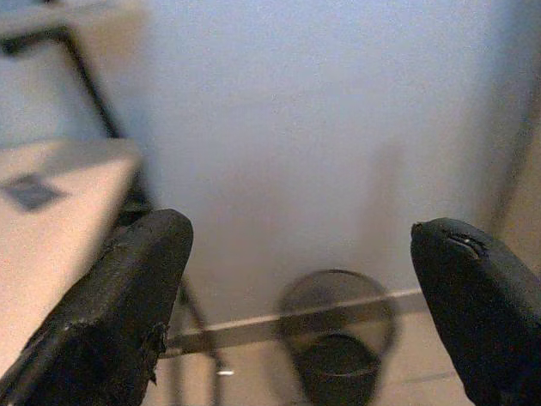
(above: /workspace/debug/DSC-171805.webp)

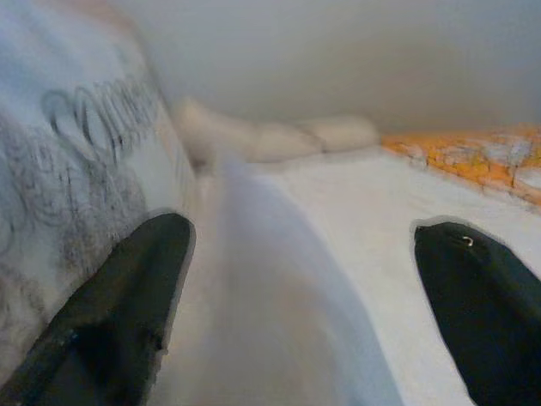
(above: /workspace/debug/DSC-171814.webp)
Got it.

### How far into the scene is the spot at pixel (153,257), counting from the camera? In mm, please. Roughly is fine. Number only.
77

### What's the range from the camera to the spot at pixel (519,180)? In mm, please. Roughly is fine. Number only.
934

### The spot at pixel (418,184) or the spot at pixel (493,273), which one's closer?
spot at pixel (493,273)

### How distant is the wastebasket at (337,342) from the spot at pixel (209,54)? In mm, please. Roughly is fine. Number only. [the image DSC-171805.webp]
735

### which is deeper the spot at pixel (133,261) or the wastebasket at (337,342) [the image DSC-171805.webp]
wastebasket at (337,342)

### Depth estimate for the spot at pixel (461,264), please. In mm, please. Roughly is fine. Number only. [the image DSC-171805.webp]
74

